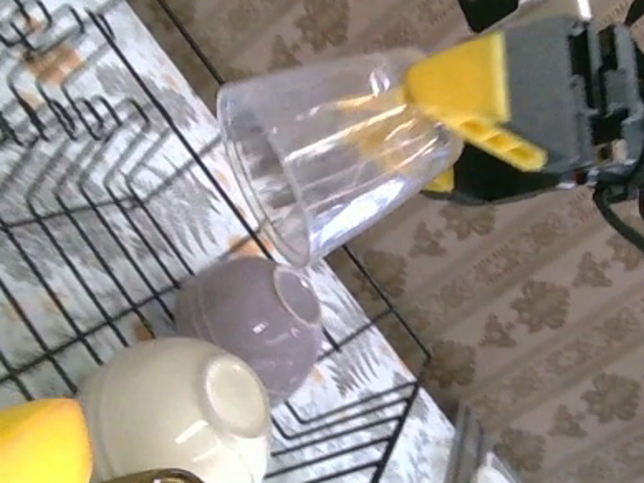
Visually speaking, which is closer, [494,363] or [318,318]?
[318,318]

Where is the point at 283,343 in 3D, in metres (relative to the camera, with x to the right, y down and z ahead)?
(-0.024, 0.067, 0.440)

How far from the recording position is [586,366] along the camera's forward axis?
757mm

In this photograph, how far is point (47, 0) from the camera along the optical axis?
0.615 meters

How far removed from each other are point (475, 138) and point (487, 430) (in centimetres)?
65.9

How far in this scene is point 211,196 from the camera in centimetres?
64.3

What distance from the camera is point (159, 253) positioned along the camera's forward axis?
0.530m

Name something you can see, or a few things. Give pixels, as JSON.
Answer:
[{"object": "clear glass", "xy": [313, 167]}]

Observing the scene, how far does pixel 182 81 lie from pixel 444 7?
1.012ft

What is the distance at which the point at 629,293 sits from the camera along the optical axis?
71.7 centimetres

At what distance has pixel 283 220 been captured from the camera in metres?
0.232

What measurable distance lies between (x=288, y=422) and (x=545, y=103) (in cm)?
37.7

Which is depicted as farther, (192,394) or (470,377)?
(470,377)

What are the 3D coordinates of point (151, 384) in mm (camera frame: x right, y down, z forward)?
(-85, 72, 343)

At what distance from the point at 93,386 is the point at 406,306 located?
1.653 feet

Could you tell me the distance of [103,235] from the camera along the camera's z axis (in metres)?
0.492

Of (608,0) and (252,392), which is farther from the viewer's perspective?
(608,0)

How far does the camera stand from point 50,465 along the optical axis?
93 millimetres
